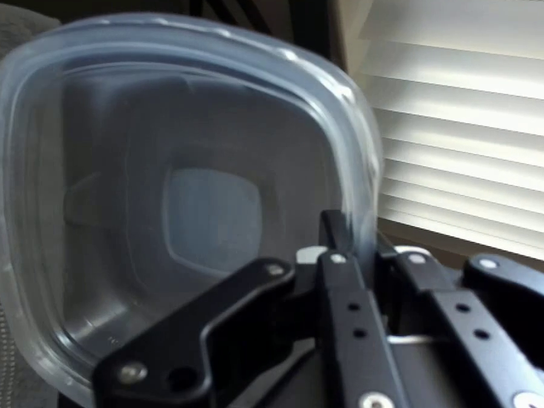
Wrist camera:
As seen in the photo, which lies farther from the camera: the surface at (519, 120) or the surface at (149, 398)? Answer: The surface at (519, 120).
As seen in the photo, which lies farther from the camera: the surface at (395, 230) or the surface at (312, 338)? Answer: The surface at (395, 230).
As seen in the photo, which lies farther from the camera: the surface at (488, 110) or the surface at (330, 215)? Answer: The surface at (488, 110).
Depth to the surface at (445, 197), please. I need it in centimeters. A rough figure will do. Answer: About 82 cm.
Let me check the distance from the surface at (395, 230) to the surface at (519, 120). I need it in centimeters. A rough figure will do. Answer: About 39 cm.
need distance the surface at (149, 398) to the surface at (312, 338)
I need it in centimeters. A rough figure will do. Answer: About 6 cm.
